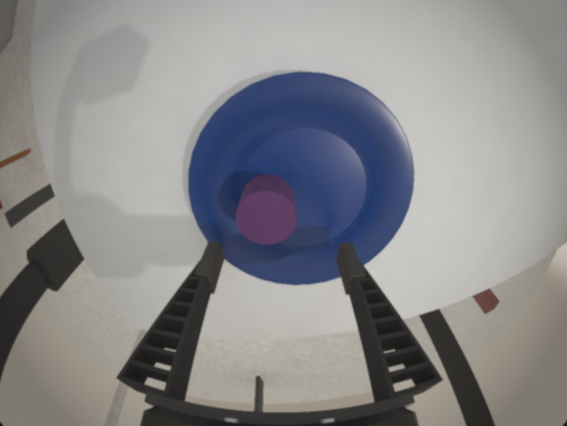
From the viewpoint of this photo, the point at (468, 144) is 14.2 cm away.
The camera sees the point at (465, 296) at a depth of 25.0 cm.
Relative to the camera, the cylinder at pixel (266, 210) sits at a depth of 12.9 cm.
The depth of the plate at pixel (321, 165) is 15.0 cm.
The camera is separated from the point at (113, 226) by 17.5 cm.
The point at (163, 1) sits 8.8 cm from the camera.
